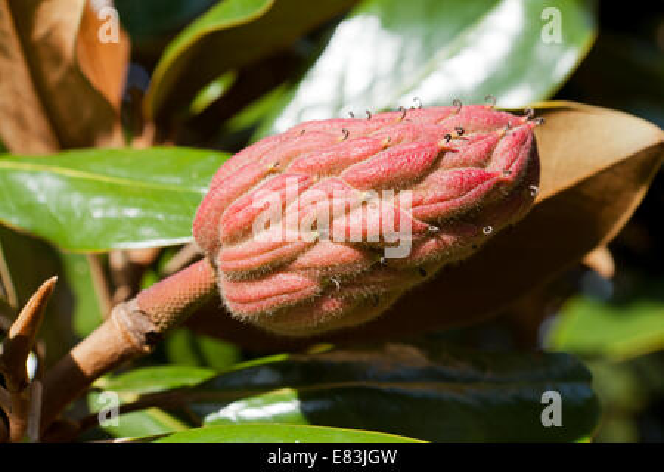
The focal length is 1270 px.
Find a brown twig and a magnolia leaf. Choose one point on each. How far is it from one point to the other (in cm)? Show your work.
Brown twig: pixel (127, 335), depth ≈ 33.3 cm
Magnolia leaf: pixel (397, 391), depth ≈ 36.5 cm
Gap across the image ≈ 7.5 cm
Depth gap = 36.5 - 33.3 = 3.2 cm
Straight-line distance = sqrt(gap across the image^2 + depth gap^2) = sqrt(7.5^2 + 3.2^2) = 8.2 cm
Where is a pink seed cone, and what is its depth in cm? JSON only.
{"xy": [362, 211], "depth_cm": 30.2}
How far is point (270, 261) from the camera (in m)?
0.313
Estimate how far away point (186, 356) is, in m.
0.457
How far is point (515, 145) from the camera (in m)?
0.310
